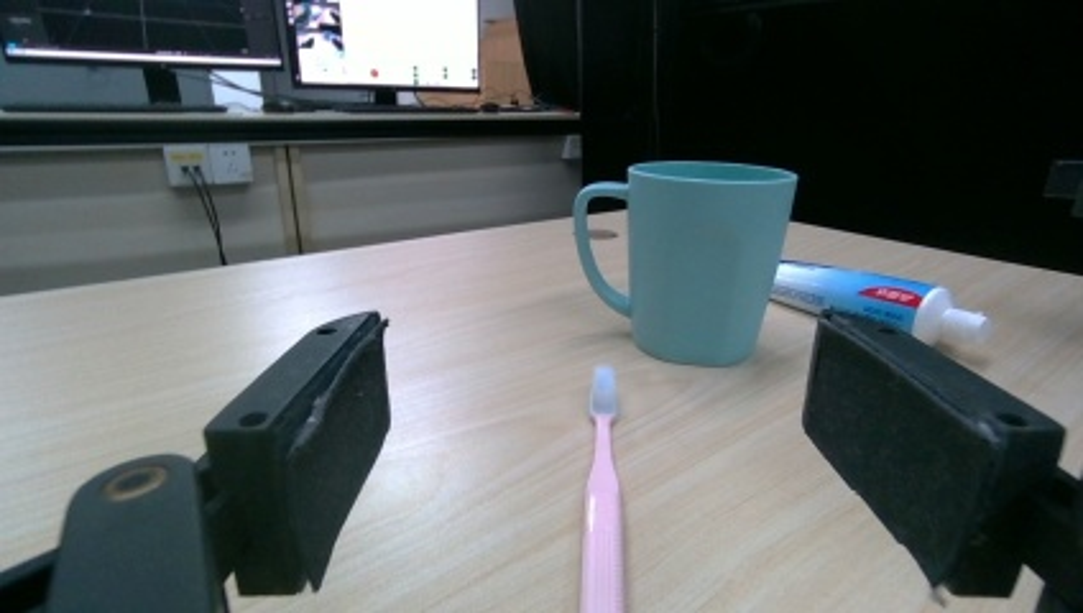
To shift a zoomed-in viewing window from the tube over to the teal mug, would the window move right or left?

left

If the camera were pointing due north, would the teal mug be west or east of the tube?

west

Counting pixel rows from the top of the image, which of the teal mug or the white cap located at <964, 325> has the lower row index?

the teal mug

